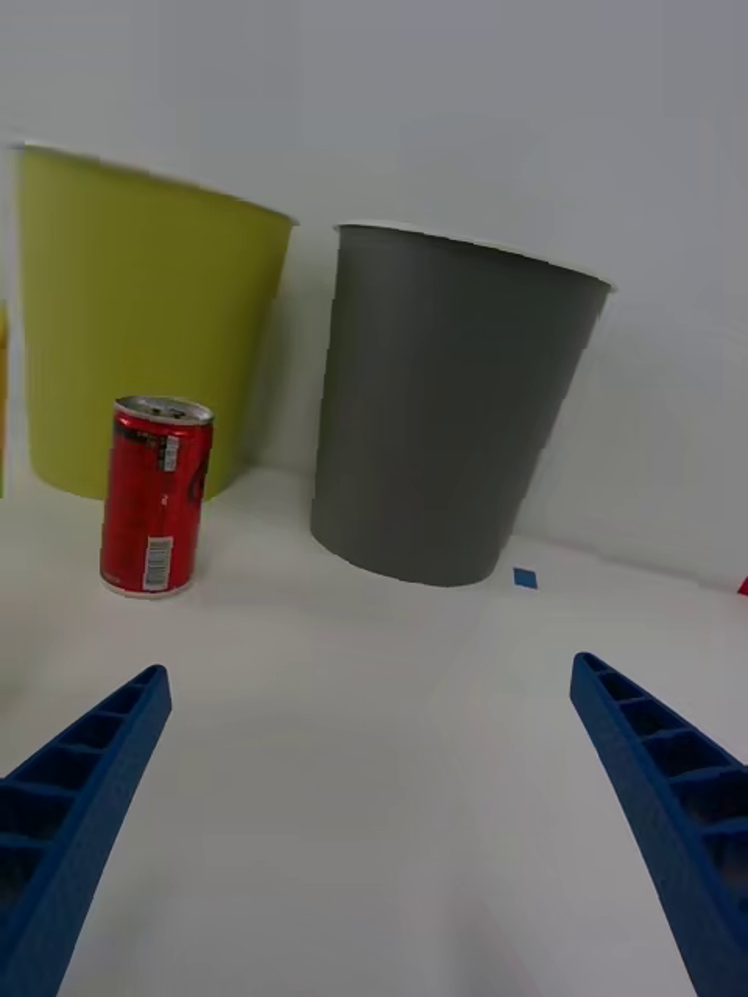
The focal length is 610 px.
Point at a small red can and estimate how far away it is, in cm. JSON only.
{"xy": [153, 494], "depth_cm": 31.9}
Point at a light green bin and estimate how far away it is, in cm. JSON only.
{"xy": [131, 345], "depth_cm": 41.5}
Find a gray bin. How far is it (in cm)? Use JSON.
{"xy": [444, 413], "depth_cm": 39.5}
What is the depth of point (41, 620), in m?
0.301
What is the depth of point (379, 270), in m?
0.380
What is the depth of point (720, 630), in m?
0.491
